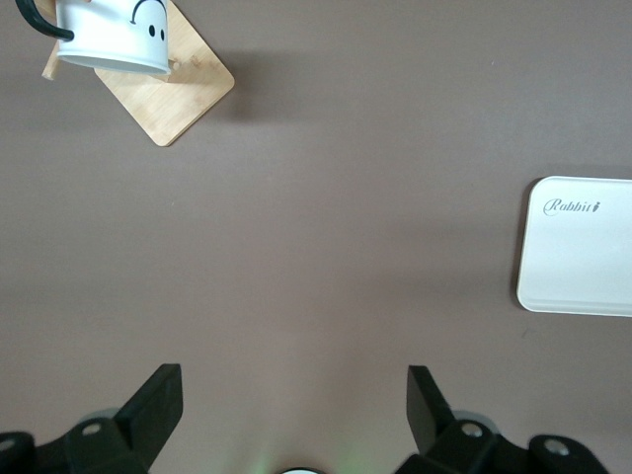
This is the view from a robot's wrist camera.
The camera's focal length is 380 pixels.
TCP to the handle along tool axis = 154 millimetres.
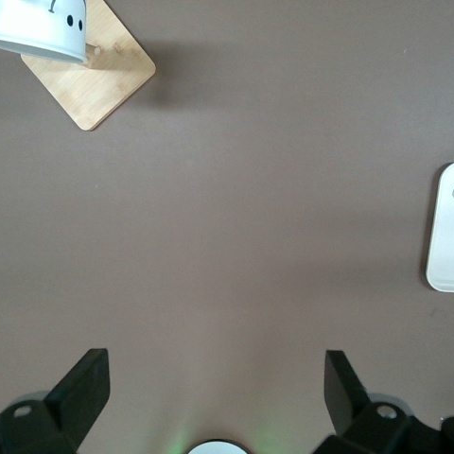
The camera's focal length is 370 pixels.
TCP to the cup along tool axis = 176 millimetres.
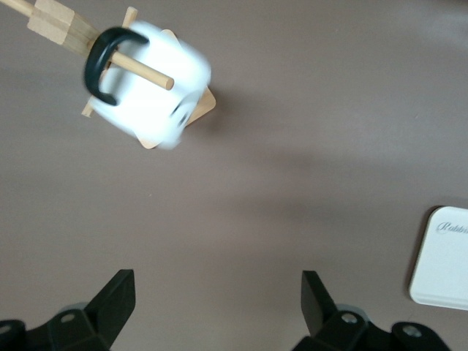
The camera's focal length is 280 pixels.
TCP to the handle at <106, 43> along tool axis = 62 millimetres.
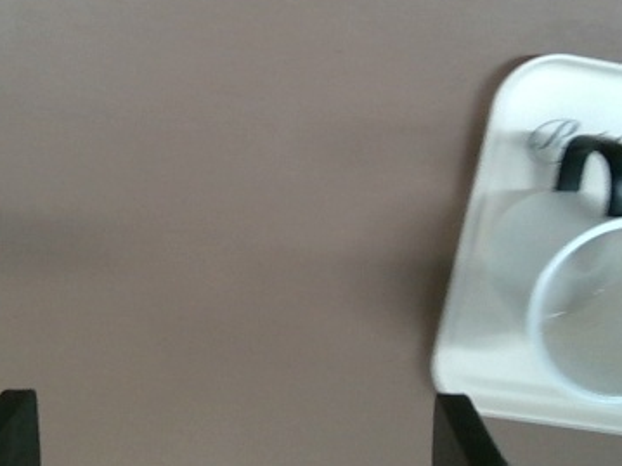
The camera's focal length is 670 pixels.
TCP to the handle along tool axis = 200 millimetres.
